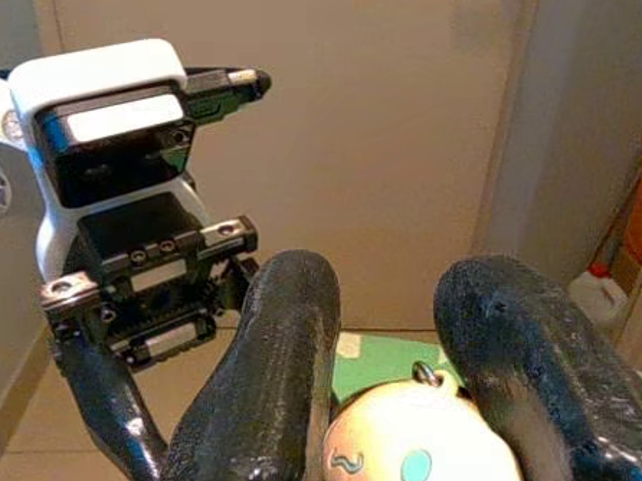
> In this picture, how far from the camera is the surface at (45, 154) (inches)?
6.7 inches.
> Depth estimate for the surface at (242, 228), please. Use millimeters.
208 millimeters.
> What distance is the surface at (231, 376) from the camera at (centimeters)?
6.8 centimeters.
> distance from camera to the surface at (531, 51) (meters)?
1.138 meters.
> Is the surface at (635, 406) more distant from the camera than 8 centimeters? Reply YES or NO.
NO.
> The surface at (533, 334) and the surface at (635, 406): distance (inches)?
0.6 inches.
